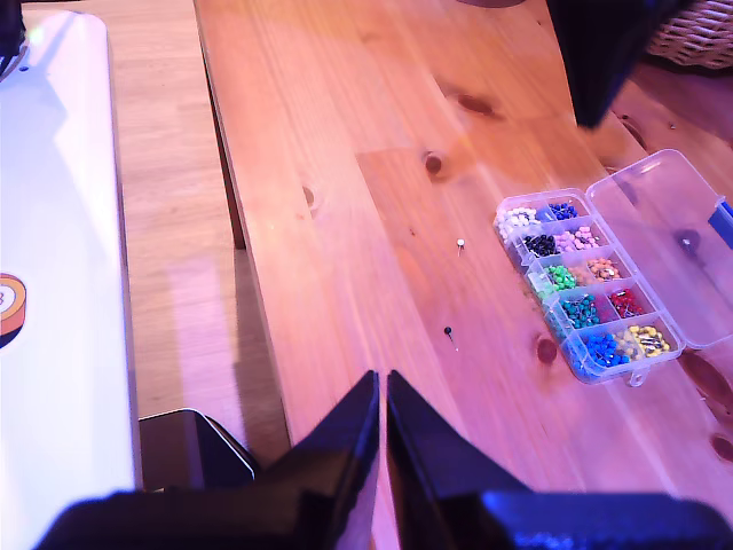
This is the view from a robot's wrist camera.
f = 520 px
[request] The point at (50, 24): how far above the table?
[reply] 0.0 cm
